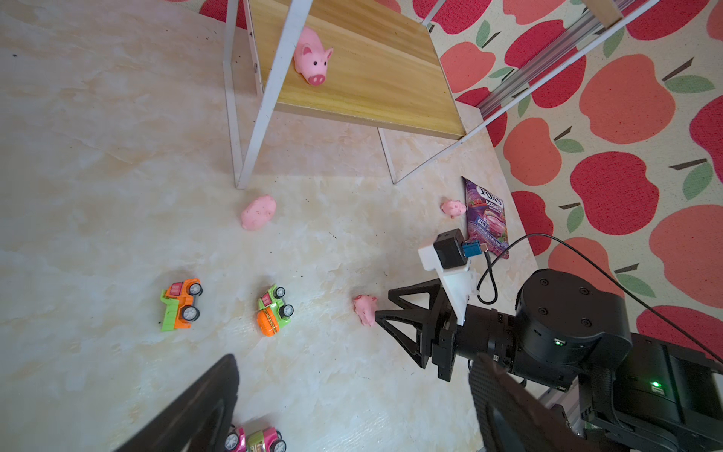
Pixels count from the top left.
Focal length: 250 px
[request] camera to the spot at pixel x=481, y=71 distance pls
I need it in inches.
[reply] 28 in from the camera.
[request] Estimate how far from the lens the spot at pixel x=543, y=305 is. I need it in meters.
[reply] I'd say 0.21 m.
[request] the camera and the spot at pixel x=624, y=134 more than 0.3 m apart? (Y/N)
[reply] Y
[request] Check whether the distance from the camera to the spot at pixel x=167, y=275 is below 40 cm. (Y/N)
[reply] Y
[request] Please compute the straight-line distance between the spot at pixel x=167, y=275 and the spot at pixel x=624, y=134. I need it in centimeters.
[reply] I get 91 cm.
